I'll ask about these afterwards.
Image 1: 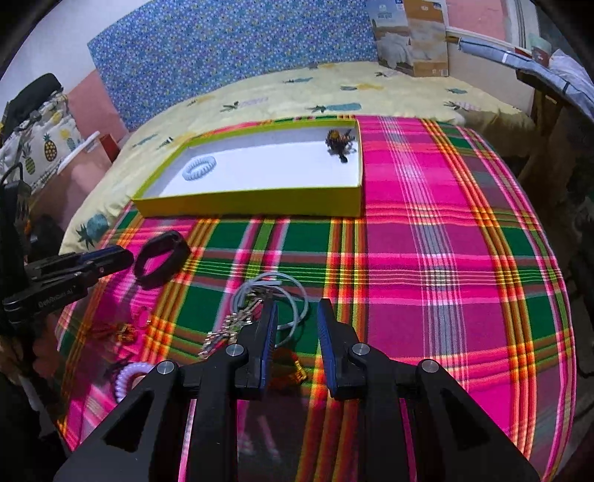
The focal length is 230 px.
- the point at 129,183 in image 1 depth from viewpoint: 51.4 centimeters
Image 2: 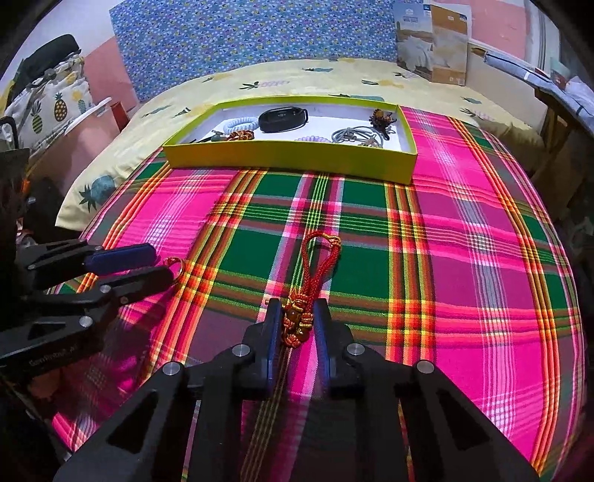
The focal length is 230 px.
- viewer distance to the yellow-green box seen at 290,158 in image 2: 20.1 centimeters
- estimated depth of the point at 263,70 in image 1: 105.4 centimeters
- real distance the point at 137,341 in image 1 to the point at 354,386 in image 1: 18.3 centimeters
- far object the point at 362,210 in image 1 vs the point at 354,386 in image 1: the point at 362,210 in image 1
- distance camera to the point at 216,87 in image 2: 80.7 centimeters
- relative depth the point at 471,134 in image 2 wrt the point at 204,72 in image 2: -73.1 centimeters
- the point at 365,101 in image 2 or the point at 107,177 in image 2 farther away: the point at 107,177 in image 2
